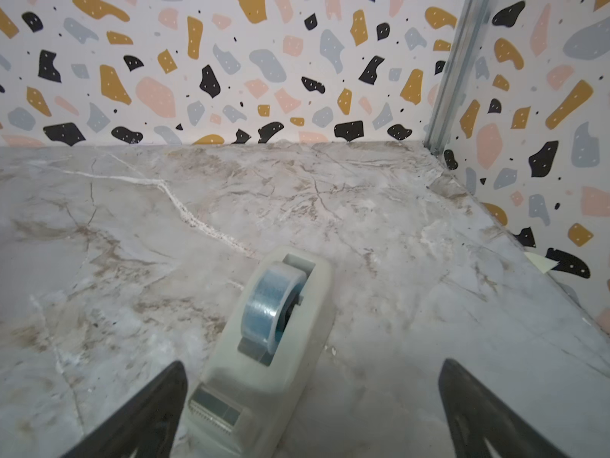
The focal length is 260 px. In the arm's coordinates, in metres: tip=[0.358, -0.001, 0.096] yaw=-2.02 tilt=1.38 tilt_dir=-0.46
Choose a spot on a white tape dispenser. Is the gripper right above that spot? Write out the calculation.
White tape dispenser: pixel (282, 333)
Spot straight below the gripper: (310, 444)
Offset right in the picture ≈ -0.019 m
Offset up in the picture ≈ 0.039 m
Picture right, in the arm's axes = (cos(yaw), sin(yaw)) = (cos(-2.02), sin(-2.02)) = (-0.434, -0.901)
Picture up, in the arm's axes = (-sin(yaw), cos(yaw)) = (0.901, -0.434)
Move = offset right × picture right + offset up × picture up = -0.019 × (-0.434, -0.901) + 0.039 × (0.901, -0.434) = (0.043, 0.000) m
New position = tip + move = (0.358, -0.001) + (0.043, 0.000) = (0.401, -0.001) m
Distance to move = √(0.043² + 0.000²) = 0.043 m
Lined up (within 0.02 m)? 0.043 ≥ 0.02, so no
